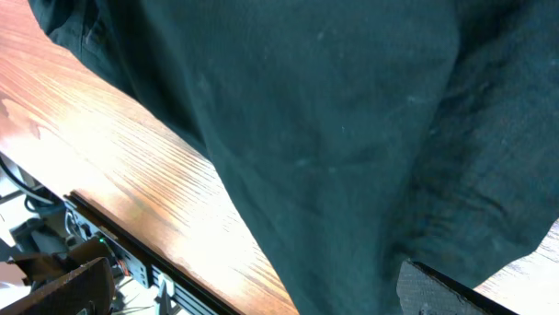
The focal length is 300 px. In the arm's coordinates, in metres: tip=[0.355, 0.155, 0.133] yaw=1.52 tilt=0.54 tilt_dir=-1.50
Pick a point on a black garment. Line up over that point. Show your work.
Black garment: at (366, 110)
Where the gripper would land: (365, 138)
Error right in the picture ~ -0.004 m
Error up in the picture ~ 0.017 m
Picture right, in the arm's axes = (cos(yaw), sin(yaw)) = (cos(1.52), sin(1.52)) = (0.051, 0.999)
Picture up, in the arm's axes = (-sin(yaw), cos(yaw)) = (-0.999, 0.051)
Move = error right * picture right + error up * picture up = -0.004 * (0.051, 0.999) + 0.017 * (-0.999, 0.051) = (-0.017, -0.003) m
Goal = tip + move = (0.355, 0.155) + (-0.017, -0.003) = (0.338, 0.152) m
Length of the move = sqrt((-0.017)**2 + (-0.003)**2) = 0.017 m
Lined up before the move (within 0.02 m)? 0.017 < 0.02, so yes
